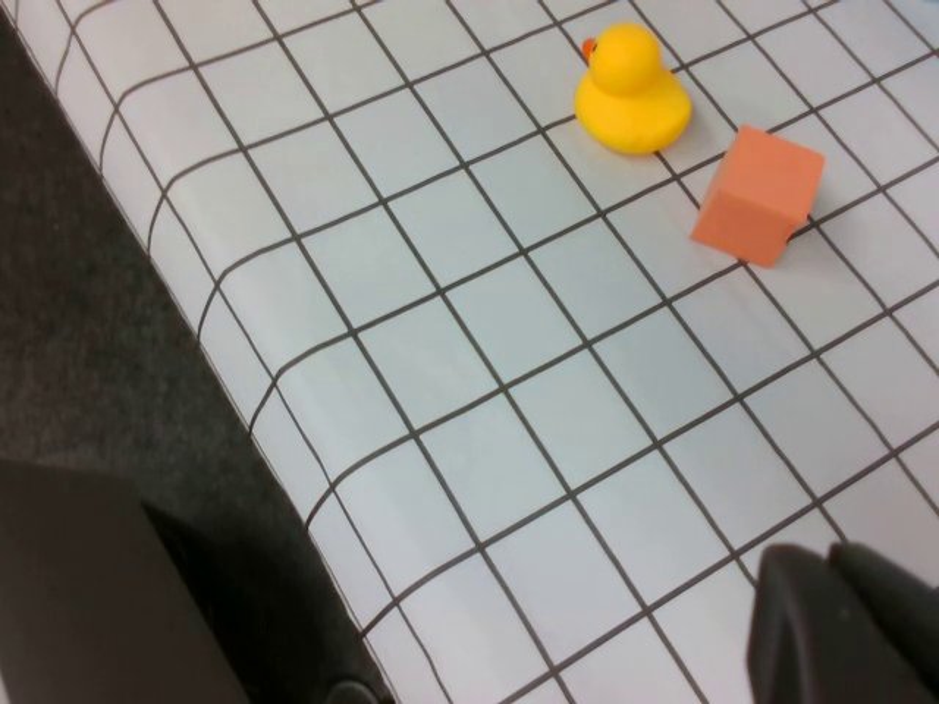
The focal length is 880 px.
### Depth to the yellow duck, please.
About 37.9 cm

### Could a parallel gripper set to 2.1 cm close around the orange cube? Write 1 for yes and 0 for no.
0

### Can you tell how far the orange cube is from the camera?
About 35.1 cm

